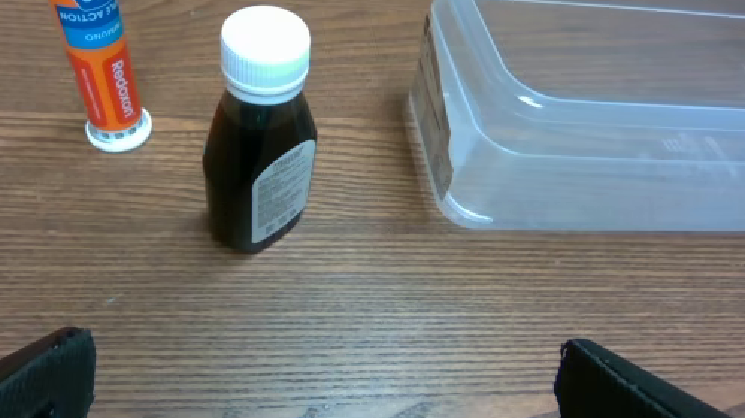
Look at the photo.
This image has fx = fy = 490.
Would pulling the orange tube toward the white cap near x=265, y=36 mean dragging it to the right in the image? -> Yes
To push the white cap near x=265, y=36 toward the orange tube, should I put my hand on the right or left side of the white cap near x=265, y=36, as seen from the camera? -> Right
